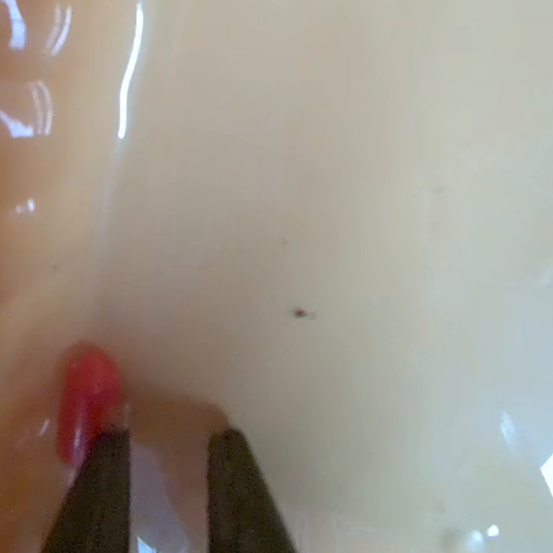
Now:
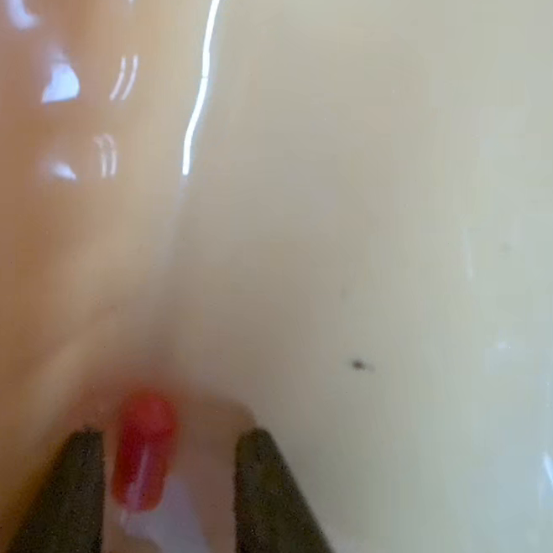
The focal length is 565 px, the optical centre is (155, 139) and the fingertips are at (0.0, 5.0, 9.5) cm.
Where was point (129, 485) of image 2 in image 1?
[74, 442]
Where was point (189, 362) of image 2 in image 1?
[132, 319]
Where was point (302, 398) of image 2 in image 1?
[244, 349]
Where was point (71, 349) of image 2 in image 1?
[10, 311]
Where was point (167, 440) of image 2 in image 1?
[108, 393]
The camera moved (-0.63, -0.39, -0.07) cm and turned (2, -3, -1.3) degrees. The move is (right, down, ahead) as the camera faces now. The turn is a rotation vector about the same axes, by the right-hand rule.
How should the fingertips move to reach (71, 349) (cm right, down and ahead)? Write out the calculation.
In image 1: (10, 311)
Lens distortion: small
With the camera's turn undone = (10, 311) rotated by (-2, 3, 1.3) degrees = (36, 328)
Shift in x = 36 - 71 = -35 px
Pixels from centre = 36 - 155 = -119 px
Depth = (focal length × move right - pixels from centre × move ahead) / shift = (565 × (-0.63) - (-119) × (-0.07)) / (-35) = (-355.95 - 8.33) / (-35) = -364.28 / (-35) = 10.4 cm
Right of the camera ≈ -1.6 cm
Down from the camera ≈ 3.6 cm
Offset = (right, down, depth) - fingertips = (-1.6, 3.6, 10.4) - (0.0, 5.0, 9.5) = (-1.6, -1.4, 0.9) cm
Between the fingers? maybe
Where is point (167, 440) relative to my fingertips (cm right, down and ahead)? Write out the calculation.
In image 1: (108, 393)
Lens distortion: small
With the camera's turn undone = (108, 393) rotated by (-2, 3, 1.3) degrees = (131, 415)
Shift in x = 131 - 167 = -36 px
Pixels from centre = 131 - 155 = -24 px
Depth = (focal length × move right - pixels from centre × move ahead) / shift = (565 × (-0.63) - (-24) × (-0.07)) / (-36) = (-355.95 - 1.68) / (-36) = -357.63 / (-36) = 9.9 cm
Right of the camera ≈ 0.2 cm
Down from the camera ≈ 5.0 cm
Offset = (right, down, depth) - fingertips = (0.2, 5.0, 9.9) - (0.0, 5.0, 9.5) = (0.2, 0.0, 0.4) cm
Between the fingers? yes
